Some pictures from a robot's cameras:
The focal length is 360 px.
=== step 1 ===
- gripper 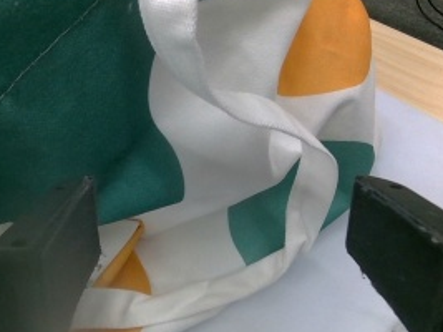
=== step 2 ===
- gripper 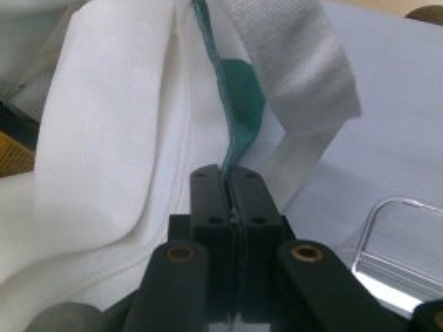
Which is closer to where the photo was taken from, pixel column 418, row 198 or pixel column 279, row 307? Pixel column 279, row 307, by the look of it.
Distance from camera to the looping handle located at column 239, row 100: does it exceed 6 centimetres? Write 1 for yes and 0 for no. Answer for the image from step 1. 1
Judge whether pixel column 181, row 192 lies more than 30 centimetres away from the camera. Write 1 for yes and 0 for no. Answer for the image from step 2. 0
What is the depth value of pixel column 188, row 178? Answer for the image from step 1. Around 17.2 centimetres.
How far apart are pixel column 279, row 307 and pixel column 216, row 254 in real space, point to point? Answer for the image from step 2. It's about 1.7 centimetres.
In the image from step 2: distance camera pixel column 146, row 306 Pixel column 146, row 306 sits about 5.6 centimetres away.
